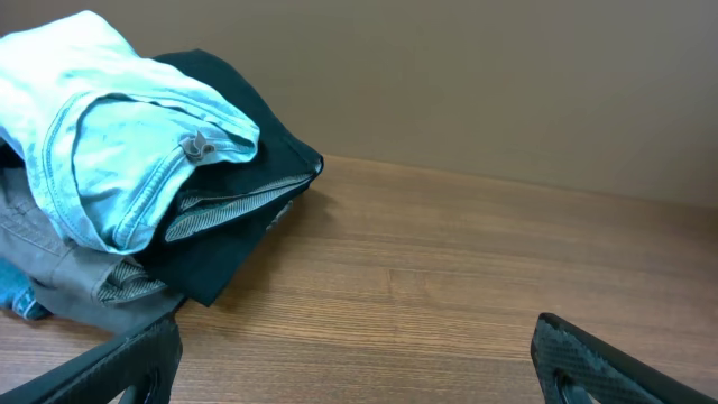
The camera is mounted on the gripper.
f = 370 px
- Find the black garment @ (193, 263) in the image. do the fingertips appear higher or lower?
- lower
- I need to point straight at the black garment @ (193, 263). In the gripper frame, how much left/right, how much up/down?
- 12.3 centimeters to the left, 8.7 centimeters down
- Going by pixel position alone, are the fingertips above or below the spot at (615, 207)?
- below
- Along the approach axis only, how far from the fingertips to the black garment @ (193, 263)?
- 15.2 centimeters
